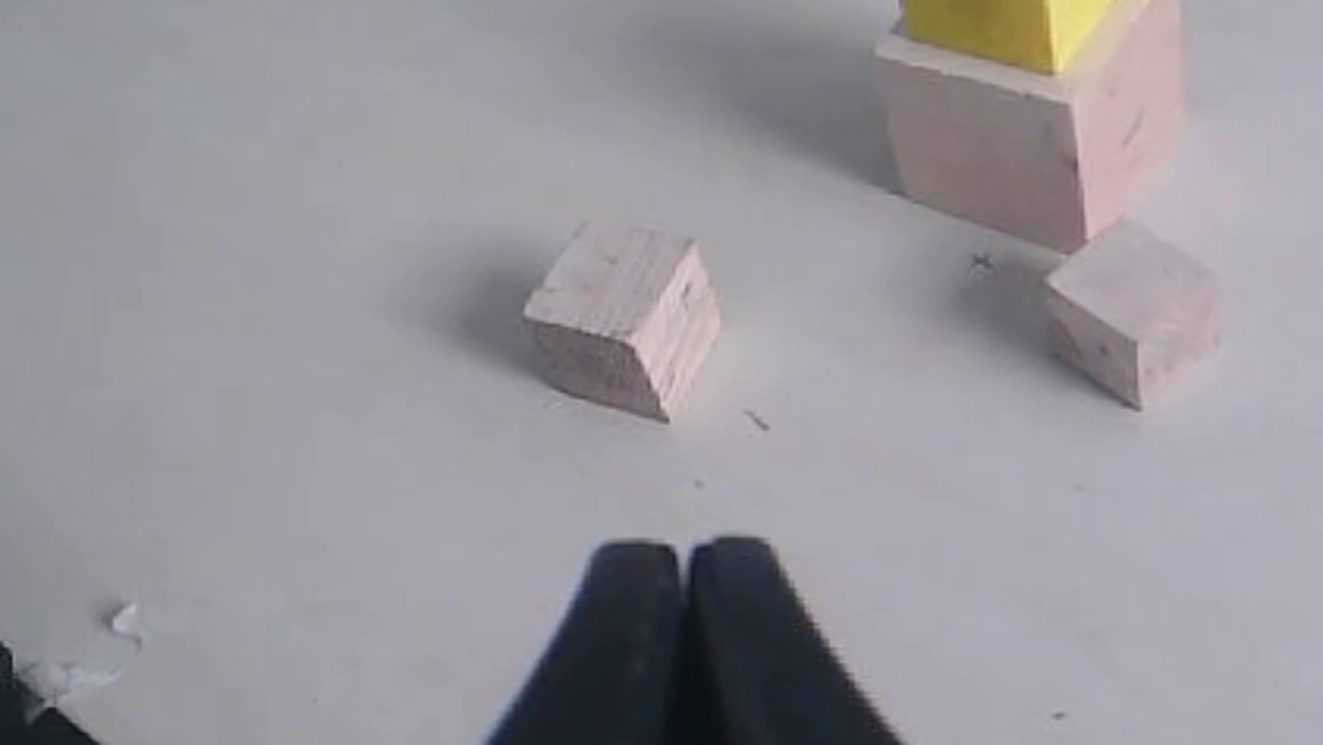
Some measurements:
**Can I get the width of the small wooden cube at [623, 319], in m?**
0.067m.

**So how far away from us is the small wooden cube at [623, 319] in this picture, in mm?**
550mm.

